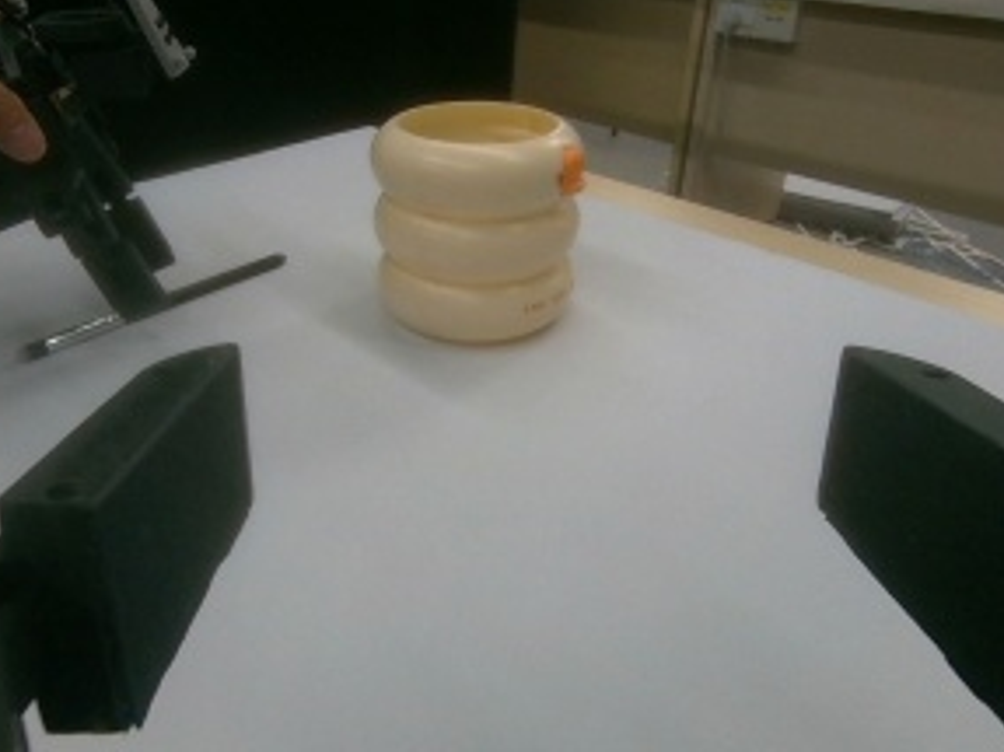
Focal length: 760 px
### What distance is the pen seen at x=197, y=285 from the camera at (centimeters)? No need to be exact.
42 cm

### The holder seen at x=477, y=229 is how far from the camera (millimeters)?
341 mm

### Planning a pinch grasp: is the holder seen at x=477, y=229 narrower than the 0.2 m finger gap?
yes

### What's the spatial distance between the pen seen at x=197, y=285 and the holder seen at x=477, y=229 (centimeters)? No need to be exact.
17 cm

